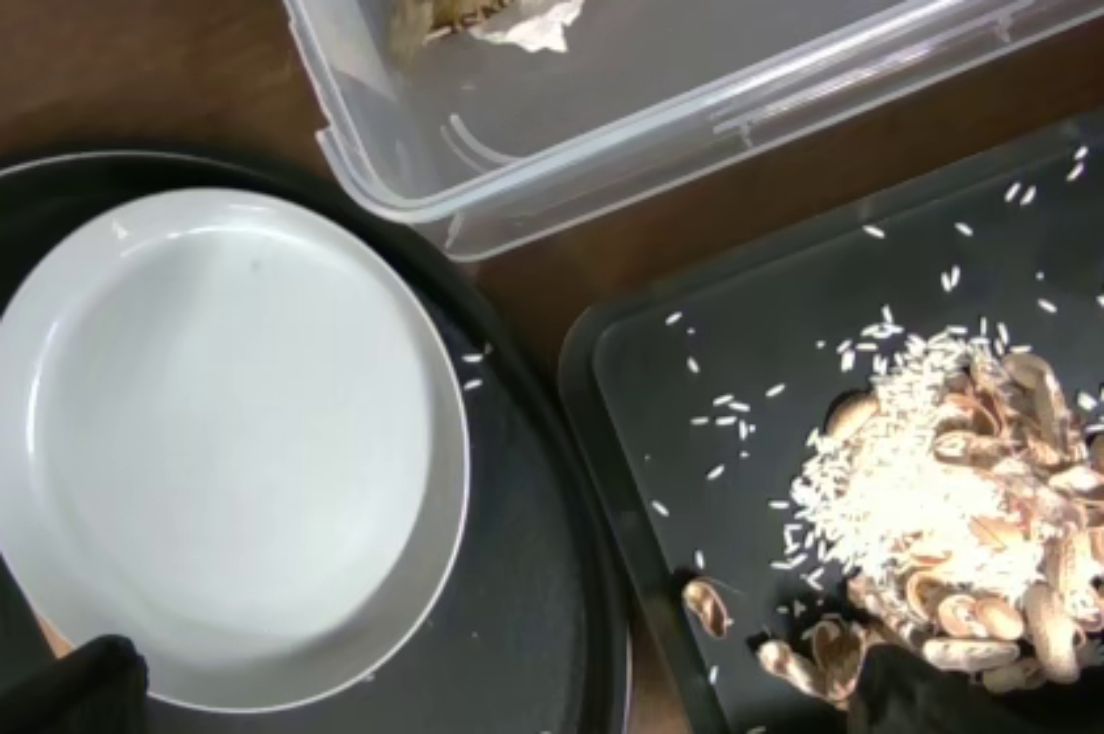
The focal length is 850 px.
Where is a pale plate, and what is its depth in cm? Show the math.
Pixel: (224, 412)
Endpoints: (8, 306), (440, 586)
Size in pixels = √((440 − 8)² + (586 − 306)²) = 515 px
Real size ≈ 18.4 cm
Depth = focal length × real size ÷ size in pixels = 850 × 18.4 ÷ 515 = 30.4 cm
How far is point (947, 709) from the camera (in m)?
0.075
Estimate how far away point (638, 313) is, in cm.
29.4
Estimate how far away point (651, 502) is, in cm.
29.8
